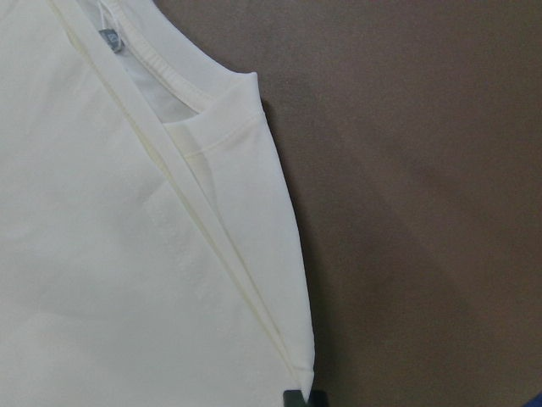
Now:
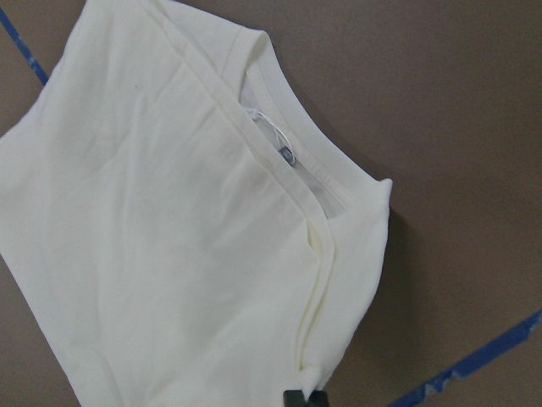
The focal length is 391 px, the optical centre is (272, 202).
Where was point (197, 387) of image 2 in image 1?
out of view
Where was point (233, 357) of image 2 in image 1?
out of view
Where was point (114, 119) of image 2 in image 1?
out of view
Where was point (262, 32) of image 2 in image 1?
out of view
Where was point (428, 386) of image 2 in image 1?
out of view
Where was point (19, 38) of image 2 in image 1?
out of view
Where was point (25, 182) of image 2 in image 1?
out of view
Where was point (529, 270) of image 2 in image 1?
out of view
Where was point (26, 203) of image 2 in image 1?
out of view
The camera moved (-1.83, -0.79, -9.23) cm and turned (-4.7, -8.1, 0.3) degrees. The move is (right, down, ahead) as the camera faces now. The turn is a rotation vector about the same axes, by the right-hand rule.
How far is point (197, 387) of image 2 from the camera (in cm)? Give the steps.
Same point in image 1: out of view, so can't triangulate
Depth: about 31.8 cm
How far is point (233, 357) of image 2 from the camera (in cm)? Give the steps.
Same point in image 1: out of view, so can't triangulate
Depth: about 30.2 cm
